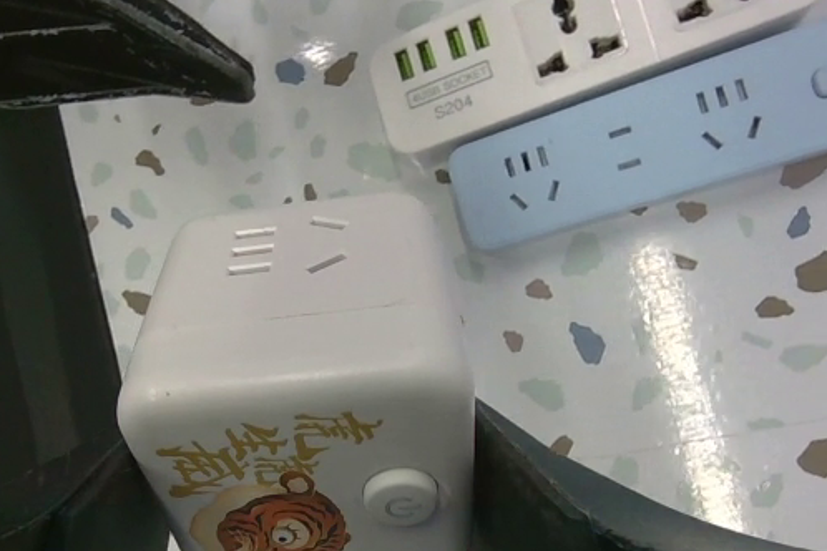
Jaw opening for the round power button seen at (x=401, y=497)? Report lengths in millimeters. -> approximately 12 mm
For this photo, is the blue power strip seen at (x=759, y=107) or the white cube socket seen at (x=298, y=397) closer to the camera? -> the white cube socket
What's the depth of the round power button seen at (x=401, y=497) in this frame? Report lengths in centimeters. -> approximately 11 cm
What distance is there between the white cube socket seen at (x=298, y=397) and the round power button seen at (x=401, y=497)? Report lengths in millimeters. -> approximately 26 mm
